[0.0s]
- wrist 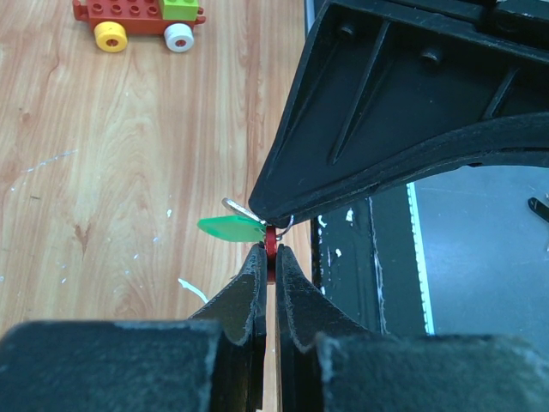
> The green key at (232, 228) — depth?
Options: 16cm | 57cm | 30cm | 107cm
16cm
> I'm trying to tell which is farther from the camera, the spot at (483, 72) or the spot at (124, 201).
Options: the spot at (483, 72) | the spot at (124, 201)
the spot at (124, 201)
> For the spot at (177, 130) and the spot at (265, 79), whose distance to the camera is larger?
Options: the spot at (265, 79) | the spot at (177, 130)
the spot at (265, 79)
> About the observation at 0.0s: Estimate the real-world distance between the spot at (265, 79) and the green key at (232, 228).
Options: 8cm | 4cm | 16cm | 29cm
29cm
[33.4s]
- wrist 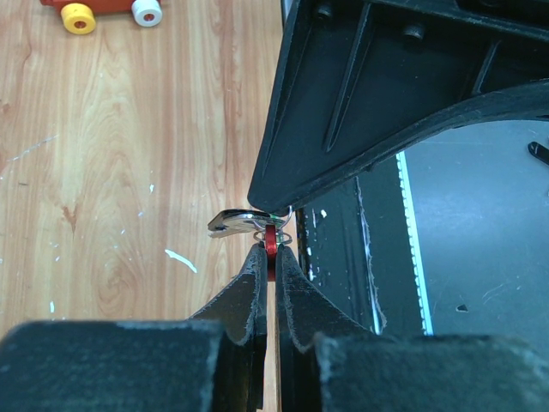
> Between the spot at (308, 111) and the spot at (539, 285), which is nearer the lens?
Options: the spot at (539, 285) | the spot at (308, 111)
the spot at (308, 111)
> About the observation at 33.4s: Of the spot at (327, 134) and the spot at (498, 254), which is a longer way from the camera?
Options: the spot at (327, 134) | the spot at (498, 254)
the spot at (498, 254)
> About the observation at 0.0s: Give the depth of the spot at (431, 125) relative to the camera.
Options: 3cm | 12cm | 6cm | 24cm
12cm
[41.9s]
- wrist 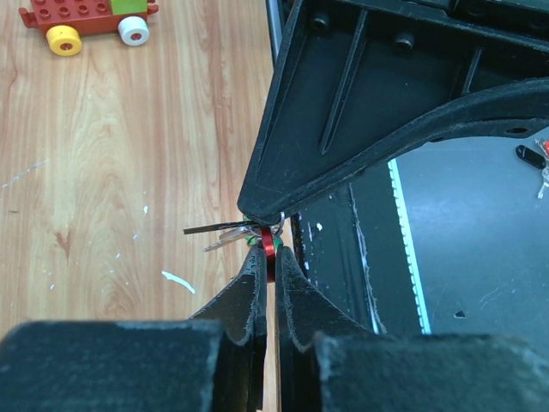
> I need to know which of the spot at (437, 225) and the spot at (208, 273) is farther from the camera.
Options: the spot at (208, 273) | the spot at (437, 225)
the spot at (437, 225)
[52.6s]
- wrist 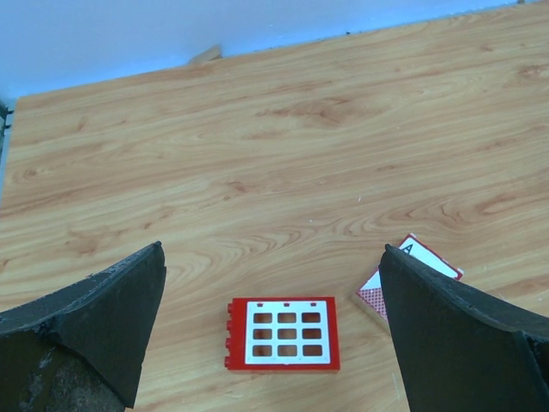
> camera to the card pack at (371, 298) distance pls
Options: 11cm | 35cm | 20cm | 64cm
35cm
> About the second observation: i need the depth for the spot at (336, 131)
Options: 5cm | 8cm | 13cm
13cm
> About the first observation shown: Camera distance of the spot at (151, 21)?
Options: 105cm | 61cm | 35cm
35cm
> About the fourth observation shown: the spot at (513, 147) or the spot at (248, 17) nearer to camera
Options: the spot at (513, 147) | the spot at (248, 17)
the spot at (513, 147)
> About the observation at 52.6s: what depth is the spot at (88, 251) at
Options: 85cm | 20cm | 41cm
41cm
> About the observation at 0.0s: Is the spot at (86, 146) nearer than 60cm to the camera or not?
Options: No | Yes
Yes
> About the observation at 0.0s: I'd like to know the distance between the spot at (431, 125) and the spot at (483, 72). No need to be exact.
2cm
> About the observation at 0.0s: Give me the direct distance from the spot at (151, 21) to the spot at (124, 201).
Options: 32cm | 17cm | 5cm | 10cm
17cm
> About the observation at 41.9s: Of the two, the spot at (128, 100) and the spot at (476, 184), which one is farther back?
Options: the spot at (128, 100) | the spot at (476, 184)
the spot at (476, 184)
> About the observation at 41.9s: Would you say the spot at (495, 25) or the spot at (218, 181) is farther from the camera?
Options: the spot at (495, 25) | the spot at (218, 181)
the spot at (218, 181)
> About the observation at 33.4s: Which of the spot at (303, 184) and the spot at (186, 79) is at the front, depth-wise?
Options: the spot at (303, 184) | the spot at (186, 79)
the spot at (303, 184)
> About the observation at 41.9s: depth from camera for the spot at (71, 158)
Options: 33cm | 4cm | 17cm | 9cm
33cm
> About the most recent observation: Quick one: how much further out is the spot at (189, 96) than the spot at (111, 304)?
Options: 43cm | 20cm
43cm
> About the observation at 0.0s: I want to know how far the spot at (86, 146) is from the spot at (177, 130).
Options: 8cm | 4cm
8cm
